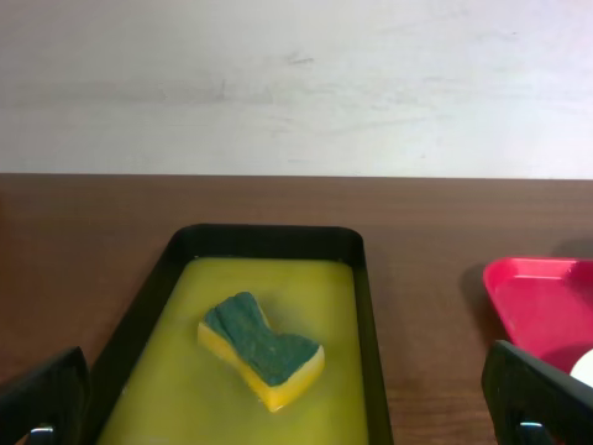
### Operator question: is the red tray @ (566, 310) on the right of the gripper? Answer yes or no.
yes

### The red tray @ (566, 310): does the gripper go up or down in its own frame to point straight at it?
It's down.

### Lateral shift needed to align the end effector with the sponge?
Roughly 9 mm left.

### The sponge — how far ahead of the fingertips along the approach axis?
137 mm.

